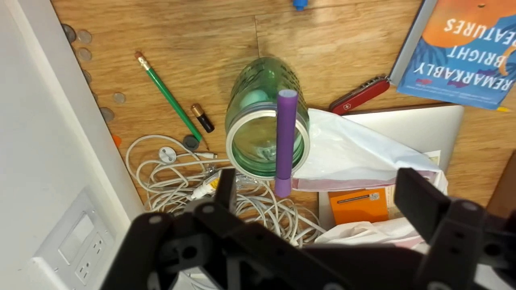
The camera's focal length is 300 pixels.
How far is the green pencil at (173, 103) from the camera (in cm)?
45.0
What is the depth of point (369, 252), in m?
0.09
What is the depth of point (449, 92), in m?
0.40
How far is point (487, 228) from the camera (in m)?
0.11
